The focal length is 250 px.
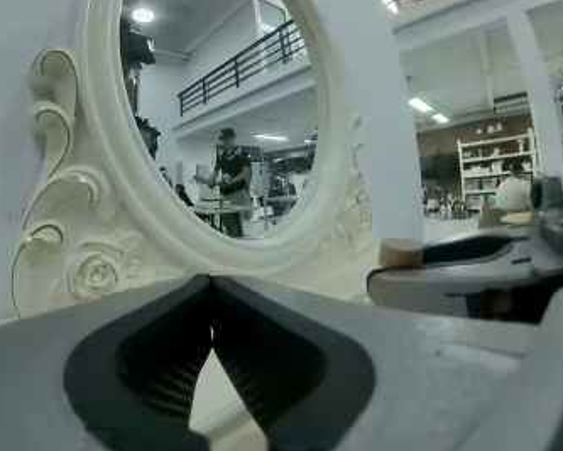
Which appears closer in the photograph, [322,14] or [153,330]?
[153,330]

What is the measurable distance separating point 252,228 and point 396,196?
609mm

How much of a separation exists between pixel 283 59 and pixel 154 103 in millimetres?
331

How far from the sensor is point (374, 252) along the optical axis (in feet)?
2.15

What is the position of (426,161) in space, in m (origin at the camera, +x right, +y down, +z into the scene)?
(3.622, -1.383, 6.078)

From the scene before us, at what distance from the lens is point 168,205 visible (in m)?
0.26

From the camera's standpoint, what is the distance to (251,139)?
42.2 centimetres

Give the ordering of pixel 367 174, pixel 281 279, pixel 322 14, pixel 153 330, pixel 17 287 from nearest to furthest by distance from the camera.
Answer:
pixel 153 330 < pixel 17 287 < pixel 281 279 < pixel 322 14 < pixel 367 174

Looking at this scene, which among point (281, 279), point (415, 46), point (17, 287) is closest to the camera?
point (17, 287)

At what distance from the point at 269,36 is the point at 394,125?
0.61m

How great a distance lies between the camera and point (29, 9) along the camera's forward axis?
12.3cm

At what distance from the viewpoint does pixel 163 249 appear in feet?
0.89

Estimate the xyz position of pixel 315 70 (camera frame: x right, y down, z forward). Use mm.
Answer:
(96, -355, 536)

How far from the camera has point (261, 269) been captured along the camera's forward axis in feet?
1.22

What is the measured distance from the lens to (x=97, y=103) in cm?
18.2

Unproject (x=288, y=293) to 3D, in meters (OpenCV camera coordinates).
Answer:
(0.003, 0.026, 0.101)

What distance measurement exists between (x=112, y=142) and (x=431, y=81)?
511.7 centimetres

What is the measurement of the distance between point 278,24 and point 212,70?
0.803 feet

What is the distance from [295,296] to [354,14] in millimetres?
970

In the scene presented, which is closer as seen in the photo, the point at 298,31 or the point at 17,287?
the point at 17,287

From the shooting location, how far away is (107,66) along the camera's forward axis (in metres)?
0.18

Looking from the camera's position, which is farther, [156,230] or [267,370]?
[156,230]

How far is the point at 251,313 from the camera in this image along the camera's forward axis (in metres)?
0.09
